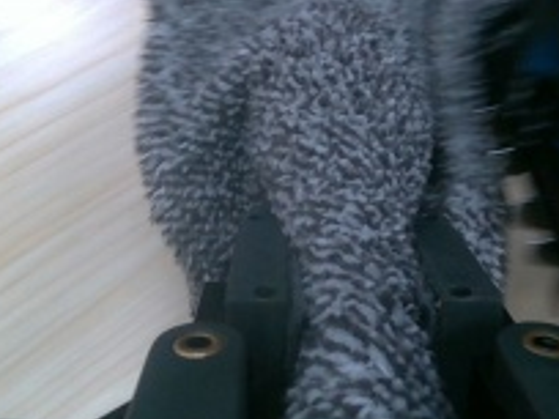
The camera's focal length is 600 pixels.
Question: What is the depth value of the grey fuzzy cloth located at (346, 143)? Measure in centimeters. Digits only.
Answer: 9.7

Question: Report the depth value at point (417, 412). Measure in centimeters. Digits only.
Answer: 7.4

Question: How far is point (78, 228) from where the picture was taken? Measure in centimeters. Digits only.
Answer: 18.7

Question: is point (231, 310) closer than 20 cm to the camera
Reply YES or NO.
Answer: YES

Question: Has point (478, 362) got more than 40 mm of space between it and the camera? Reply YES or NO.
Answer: YES

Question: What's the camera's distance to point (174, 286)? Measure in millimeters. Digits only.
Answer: 179

